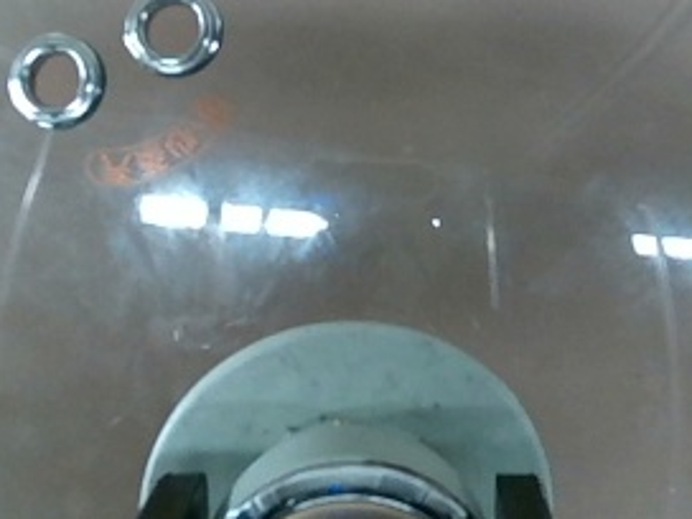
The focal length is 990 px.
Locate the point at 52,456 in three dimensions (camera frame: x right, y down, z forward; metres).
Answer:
(-0.063, 0.042, 0.222)

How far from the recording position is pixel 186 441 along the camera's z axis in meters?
0.16

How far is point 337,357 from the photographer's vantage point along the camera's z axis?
16.4 cm

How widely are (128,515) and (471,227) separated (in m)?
0.12

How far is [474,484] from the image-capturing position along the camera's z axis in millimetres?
161

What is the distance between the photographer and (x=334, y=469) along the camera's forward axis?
0.14m

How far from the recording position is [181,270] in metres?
0.22

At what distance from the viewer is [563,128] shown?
0.967 feet

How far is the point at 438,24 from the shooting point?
33.0cm

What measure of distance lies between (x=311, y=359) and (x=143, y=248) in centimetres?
6.6

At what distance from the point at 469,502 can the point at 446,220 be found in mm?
147

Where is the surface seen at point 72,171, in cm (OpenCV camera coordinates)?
(-5.7, -1.9, 20.9)

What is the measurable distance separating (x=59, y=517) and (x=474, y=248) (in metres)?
0.13

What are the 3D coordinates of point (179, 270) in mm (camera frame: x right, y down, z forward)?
(-36, 2, 216)

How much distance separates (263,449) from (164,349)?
2.49 inches

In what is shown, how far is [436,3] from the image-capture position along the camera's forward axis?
330 millimetres

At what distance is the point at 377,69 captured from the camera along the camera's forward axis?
336 mm
